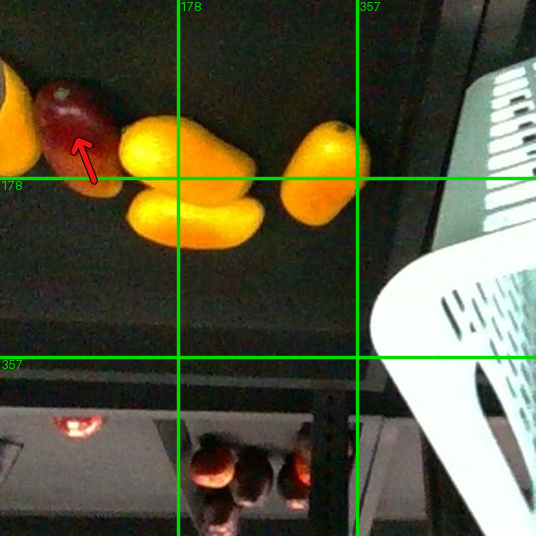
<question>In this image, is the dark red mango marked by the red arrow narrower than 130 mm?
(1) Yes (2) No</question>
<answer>(1)</answer>
